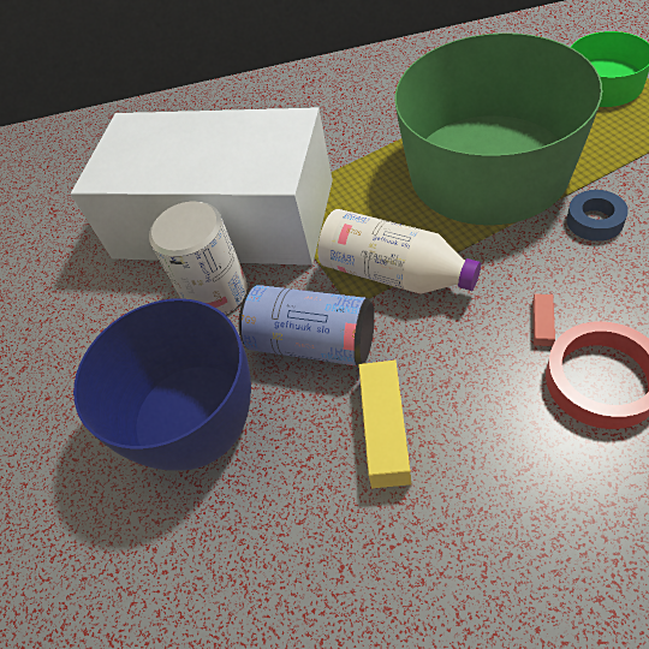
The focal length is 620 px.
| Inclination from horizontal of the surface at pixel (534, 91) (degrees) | 83 |
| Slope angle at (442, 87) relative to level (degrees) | 83 |
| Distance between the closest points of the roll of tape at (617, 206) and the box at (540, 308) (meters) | 0.094 |
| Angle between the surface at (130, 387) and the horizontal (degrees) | 72 |
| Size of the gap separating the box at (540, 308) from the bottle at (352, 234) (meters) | 0.056 |
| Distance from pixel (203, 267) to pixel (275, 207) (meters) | 0.096 |
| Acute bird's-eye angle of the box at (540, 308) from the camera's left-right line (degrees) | 80 |
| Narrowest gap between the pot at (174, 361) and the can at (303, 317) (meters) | 0.012 |
